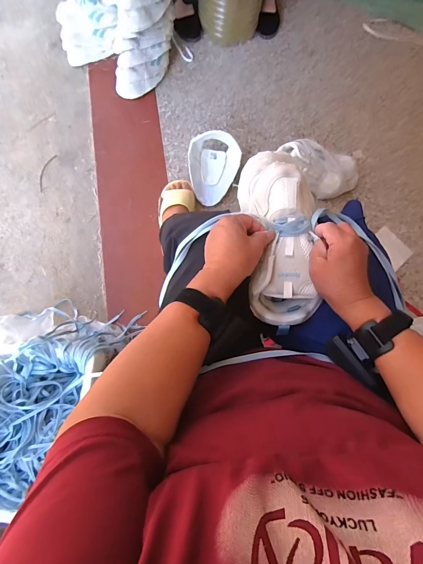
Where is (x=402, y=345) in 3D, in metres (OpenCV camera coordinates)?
(0.201, 0.067, 0.323)

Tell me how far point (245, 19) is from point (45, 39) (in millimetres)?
678

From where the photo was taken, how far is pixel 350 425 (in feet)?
0.934

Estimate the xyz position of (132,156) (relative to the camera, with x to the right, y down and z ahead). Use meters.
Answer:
(-0.246, -0.389, 0.952)

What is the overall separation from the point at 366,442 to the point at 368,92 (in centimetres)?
118.2

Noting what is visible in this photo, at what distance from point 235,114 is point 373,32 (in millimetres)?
620

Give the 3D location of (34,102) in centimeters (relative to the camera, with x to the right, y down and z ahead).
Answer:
(-58.7, -59.5, 101.4)

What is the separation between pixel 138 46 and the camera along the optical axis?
906 mm

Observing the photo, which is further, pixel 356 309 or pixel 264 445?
pixel 356 309

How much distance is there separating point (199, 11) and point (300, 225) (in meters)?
1.021

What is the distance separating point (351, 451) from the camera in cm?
25.2

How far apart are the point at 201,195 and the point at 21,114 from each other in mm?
671

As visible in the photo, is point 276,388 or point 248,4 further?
point 248,4

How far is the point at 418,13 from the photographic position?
1144 millimetres

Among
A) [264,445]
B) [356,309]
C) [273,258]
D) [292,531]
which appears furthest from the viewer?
[273,258]

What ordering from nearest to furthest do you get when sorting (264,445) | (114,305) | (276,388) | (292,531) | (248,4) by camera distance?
(292,531) → (264,445) → (276,388) → (114,305) → (248,4)

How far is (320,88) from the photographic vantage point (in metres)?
1.043

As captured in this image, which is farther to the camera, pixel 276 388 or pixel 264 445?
pixel 276 388

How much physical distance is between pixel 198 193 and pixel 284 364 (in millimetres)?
667

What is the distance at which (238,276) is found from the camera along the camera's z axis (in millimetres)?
358

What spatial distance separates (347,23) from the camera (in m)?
1.116

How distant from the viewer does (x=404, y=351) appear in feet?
1.047

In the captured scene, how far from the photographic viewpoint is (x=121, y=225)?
89.3 cm
